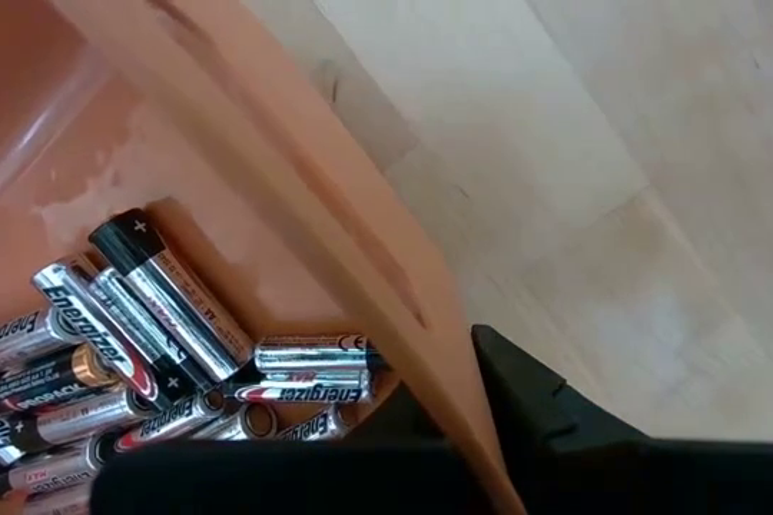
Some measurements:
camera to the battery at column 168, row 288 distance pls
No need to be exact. 13 centimetres from the camera.
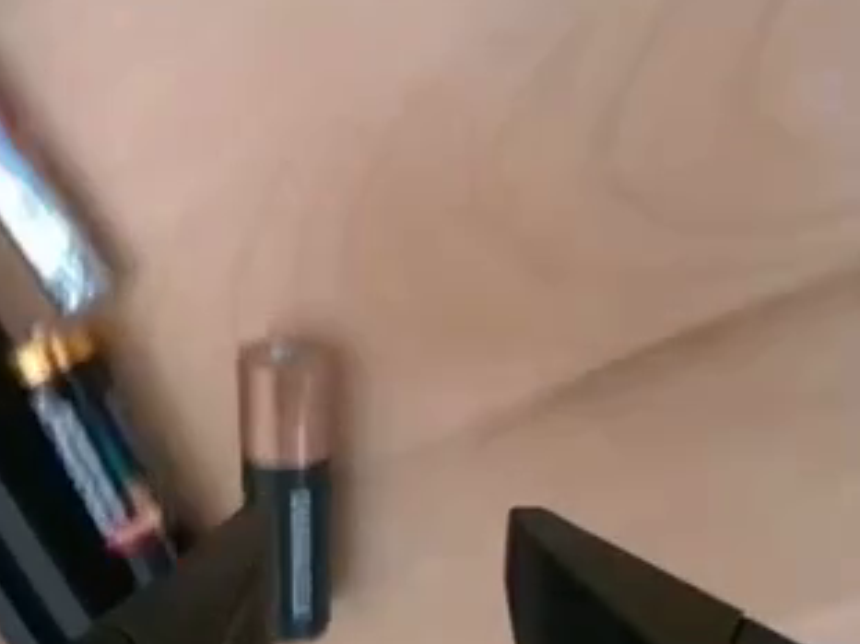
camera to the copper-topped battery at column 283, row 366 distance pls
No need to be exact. 13 centimetres from the camera.
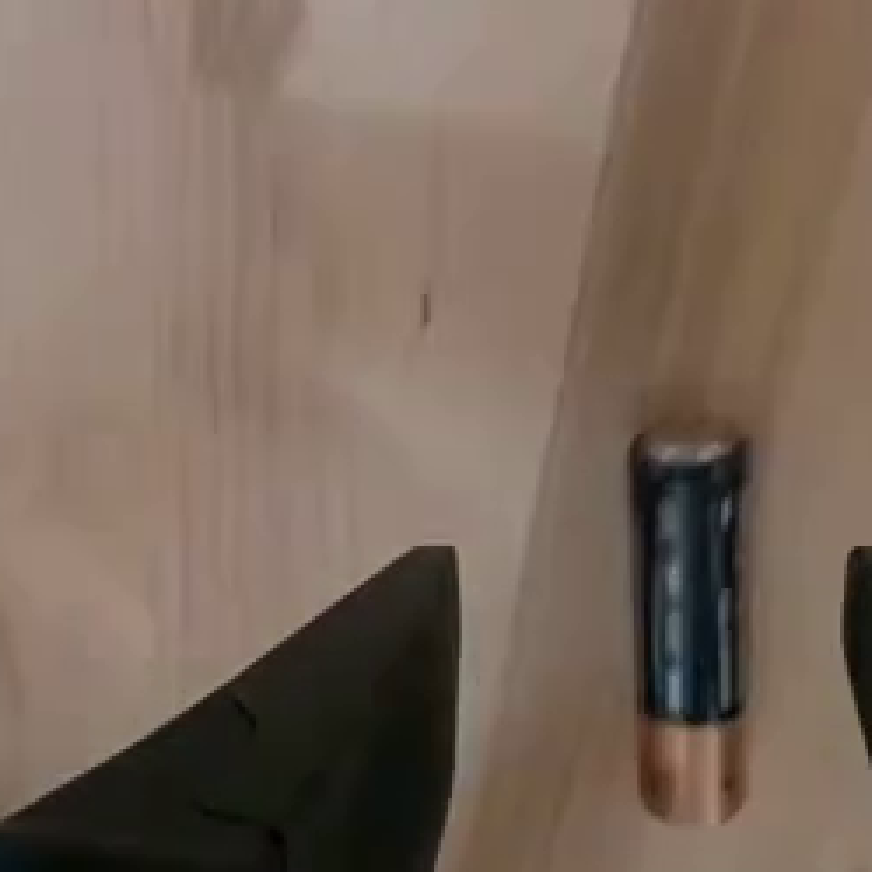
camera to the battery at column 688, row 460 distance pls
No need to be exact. 13 centimetres from the camera.
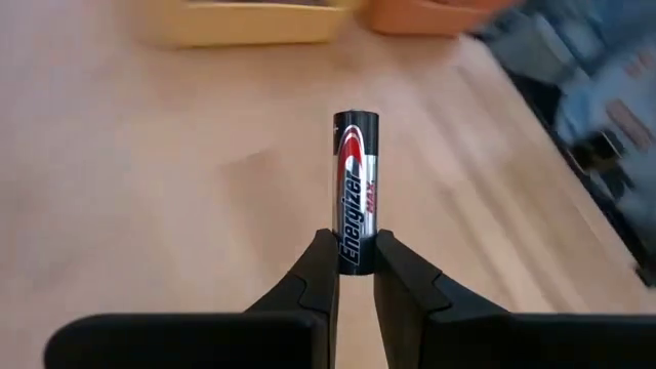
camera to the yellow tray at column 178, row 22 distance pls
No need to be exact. 24 centimetres from the camera.
